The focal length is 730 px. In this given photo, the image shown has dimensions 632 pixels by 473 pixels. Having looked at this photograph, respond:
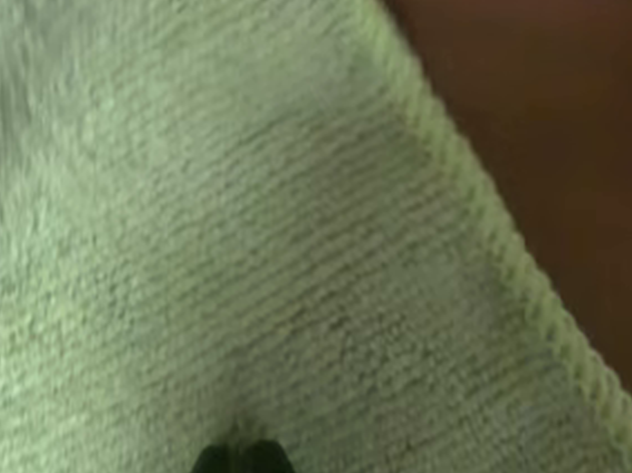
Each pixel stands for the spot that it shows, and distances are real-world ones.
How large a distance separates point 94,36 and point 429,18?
4.1cm

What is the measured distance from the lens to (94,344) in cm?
9.3

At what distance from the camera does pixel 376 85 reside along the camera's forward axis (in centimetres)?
9.1

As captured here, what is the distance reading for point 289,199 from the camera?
0.09 m

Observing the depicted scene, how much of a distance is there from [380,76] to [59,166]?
42mm

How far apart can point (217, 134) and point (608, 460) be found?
0.208ft

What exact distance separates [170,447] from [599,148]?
2.61 inches

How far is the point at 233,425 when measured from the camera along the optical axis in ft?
0.31

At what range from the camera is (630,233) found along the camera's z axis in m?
0.09

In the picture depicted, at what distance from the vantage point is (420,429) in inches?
3.71

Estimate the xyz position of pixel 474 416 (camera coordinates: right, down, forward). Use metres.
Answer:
(0.020, 0.023, 0.094)

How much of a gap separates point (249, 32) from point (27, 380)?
53 mm

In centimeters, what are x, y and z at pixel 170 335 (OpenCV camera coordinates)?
(-1.9, 1.3, 9.3)

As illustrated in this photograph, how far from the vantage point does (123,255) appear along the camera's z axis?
9.2 centimetres

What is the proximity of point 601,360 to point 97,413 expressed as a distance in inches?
2.56

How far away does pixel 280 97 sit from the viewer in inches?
3.57

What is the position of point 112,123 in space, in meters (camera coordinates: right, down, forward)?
(-0.026, -0.014, 0.090)

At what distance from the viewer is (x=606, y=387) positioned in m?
0.09
